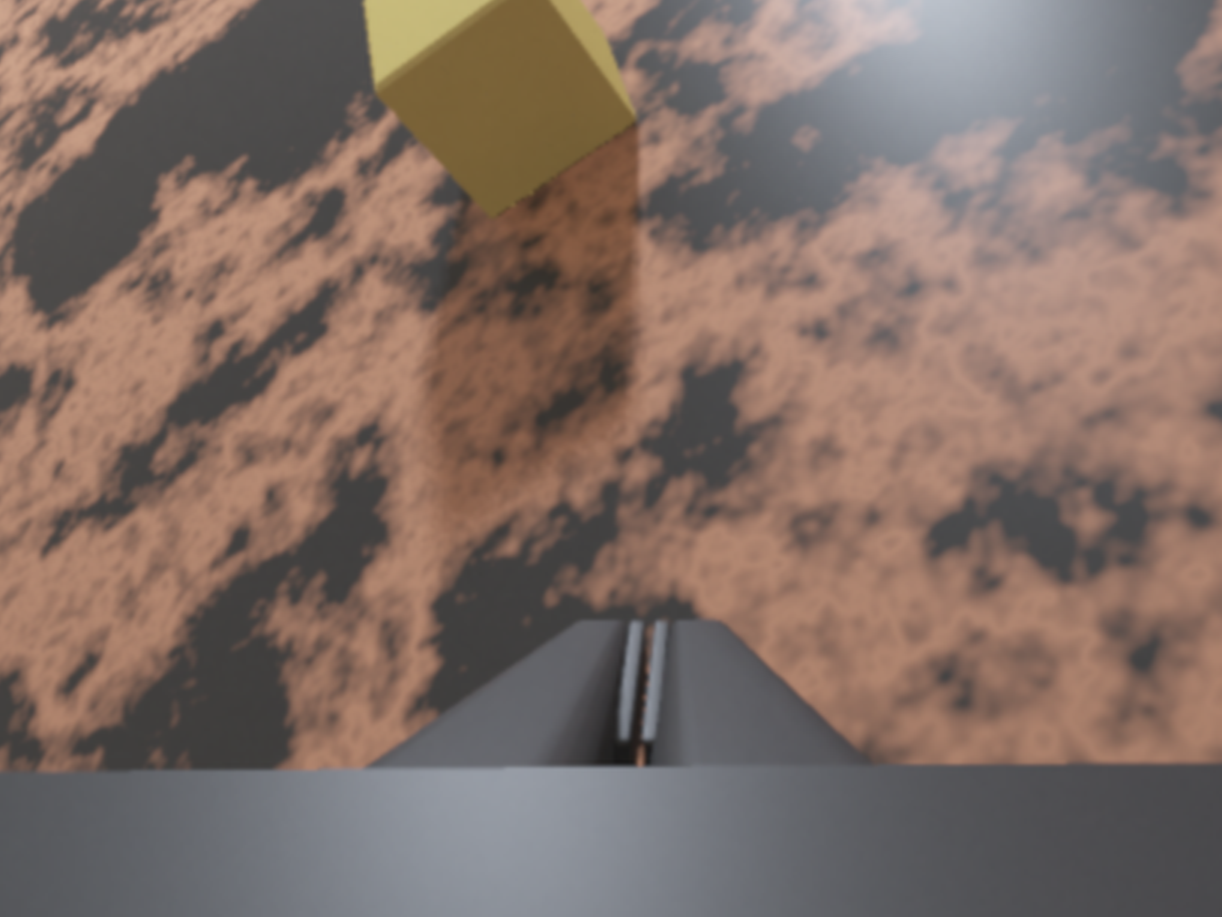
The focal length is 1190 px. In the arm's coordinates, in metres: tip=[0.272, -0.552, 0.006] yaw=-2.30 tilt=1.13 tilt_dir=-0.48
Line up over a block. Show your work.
Block: pixel (495, 61)
Where the gripper would land, going straight down: (897, 838)
Offset right in the picture: about -0.073 m
Offset up in the picture: about 0.187 m
Picture right, in the arm's axes = (cos(yaw), sin(yaw)) = (cos(-2.30), sin(-2.30)) = (-0.666, -0.746)
Picture up, in the arm's axes = (-sin(yaw), cos(yaw)) = (0.746, -0.666)
Move = offset right * picture right + offset up * picture up = -0.073 * (-0.666, -0.746) + 0.187 * (0.746, -0.666) = (0.188, -0.070) m
New position = tip + move = (0.272, -0.552) + (0.188, -0.070) = (0.460, -0.622) m
Length of the move = sqrt(0.188^2 + (-0.070)^2) = 0.201 m
Already lined up (within 0.02 m)? 0.201 >= 0.02, so no
